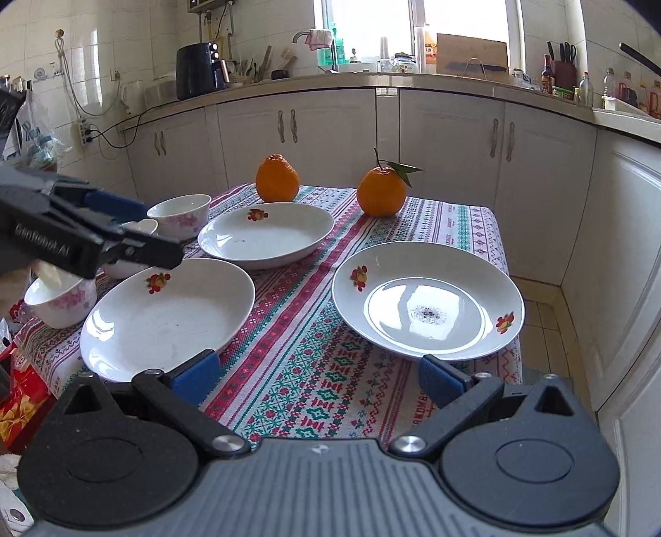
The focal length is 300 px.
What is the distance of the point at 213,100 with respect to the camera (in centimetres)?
114.3

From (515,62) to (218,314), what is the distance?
1.625 metres

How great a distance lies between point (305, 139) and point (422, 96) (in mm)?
486

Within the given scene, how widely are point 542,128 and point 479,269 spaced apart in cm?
88.4

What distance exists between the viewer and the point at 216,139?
50.42 inches

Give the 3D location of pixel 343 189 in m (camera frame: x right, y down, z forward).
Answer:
(0.048, -0.187, 0.596)

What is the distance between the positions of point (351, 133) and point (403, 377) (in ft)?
3.416

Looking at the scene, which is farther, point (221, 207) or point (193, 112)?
point (193, 112)

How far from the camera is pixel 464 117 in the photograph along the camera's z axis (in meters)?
0.845

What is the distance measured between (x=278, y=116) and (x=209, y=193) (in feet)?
1.899

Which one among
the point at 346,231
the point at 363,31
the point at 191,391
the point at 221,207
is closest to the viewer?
the point at 191,391

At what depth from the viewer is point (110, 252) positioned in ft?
0.396

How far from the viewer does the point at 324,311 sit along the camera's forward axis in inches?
11.45

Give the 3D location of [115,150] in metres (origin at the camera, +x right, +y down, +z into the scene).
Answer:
(-1.249, -0.813, 1.443)

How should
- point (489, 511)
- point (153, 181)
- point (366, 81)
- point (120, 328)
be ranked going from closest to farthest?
point (489, 511)
point (120, 328)
point (366, 81)
point (153, 181)

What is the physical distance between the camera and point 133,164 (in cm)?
158.2

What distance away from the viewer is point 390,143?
3.320 feet

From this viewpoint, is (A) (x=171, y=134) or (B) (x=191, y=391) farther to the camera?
(A) (x=171, y=134)

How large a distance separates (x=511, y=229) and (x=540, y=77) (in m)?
0.800

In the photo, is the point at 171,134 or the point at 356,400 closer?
the point at 356,400

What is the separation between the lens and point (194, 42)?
4.654 ft

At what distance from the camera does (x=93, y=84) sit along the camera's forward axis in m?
1.148

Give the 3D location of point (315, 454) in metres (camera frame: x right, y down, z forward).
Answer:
(-0.001, 0.032, 0.051)
